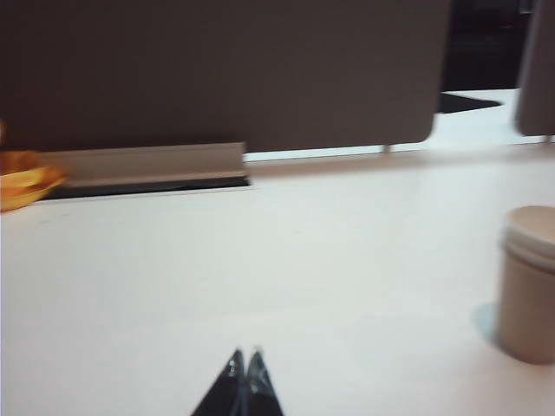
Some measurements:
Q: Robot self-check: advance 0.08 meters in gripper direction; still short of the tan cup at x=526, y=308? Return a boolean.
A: True
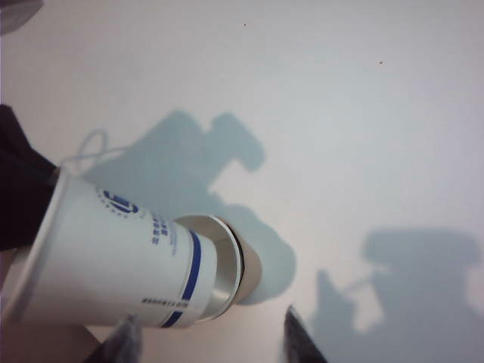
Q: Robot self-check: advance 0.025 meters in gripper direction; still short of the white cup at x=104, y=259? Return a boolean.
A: True
